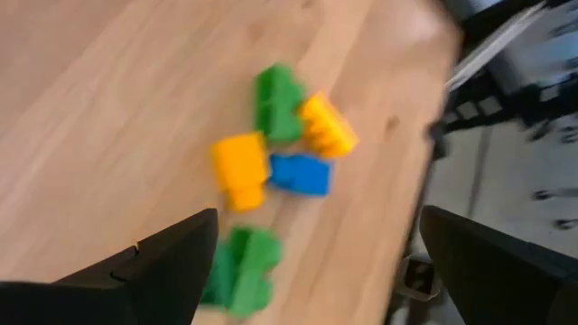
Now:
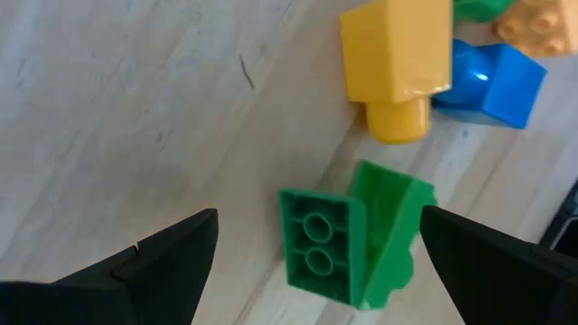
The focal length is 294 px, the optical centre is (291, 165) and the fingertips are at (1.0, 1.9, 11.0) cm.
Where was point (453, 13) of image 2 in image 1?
[266, 143]
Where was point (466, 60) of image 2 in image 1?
[279, 164]
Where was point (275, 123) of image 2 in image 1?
[172, 206]
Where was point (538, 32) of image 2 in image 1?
[326, 144]
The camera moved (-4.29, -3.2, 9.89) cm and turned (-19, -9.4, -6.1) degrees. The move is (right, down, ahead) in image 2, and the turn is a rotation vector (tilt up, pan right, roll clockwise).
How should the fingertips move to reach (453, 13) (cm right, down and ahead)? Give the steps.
Match in image 1: (266, 143)
Lens distortion: small
Without the rotation = (266, 143) rotated by (19, 9.4, 6.1) degrees = (323, 38)
Disparity in x = 323 − 453 = -130 px
Pixels from centre = 323 − 291 = 32 px
Depth = (focal length × move right − pixels from centre × move ahead) / disparity = (294 × (-4.29) − 32 × 9.89) / (-130) = (-1261.26 − 316.48) / (-130) = -1577.74 / (-130) = 12.1 cm
Right of the camera = (x − centre x) × depth / focal length = (453 − 291) × 12.1 / 294 = 6.7 cm
Down from the camera = (y − centre y) × depth / focal length = (13 − 165) × 12.1 / 294 = -6.3 cm
From the fingertips = (right, down, depth) − fingertips = (6.7, -6.3, 12.1) − (1.0, 1.9, 11.0) = (5.7, -8.2, 1.1) cm
Between the fingers? no
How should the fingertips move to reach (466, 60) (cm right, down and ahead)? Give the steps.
Match in image 1: (279, 164)
Lens distortion: small
Without the rotation = (279, 164) rotated by (19, 9.4, 6.1) degrees = (334, 64)
Disparity in x = 334 − 466 = -132 px
Pixels from centre = 334 − 291 = 43 px
Depth = (focal length × move right − pixels from centre × move ahead) / disparity = (294 × (-4.29) − 43 × 9.89) / (-132) = (-1261.26 − 425.27) / (-132) = -1686.53 / (-132) = 12.8 cm
Right of the camera ≈ 7.8 cm
Down from the camera ≈ -4.6 cm
From the fingertips = (right, down, depth) − fingertips = (7.8, -4.6, 12.8) − (1.0, 1.9, 11.0) = (6.8, -6.5, 1.8) cm
Between the fingers? no
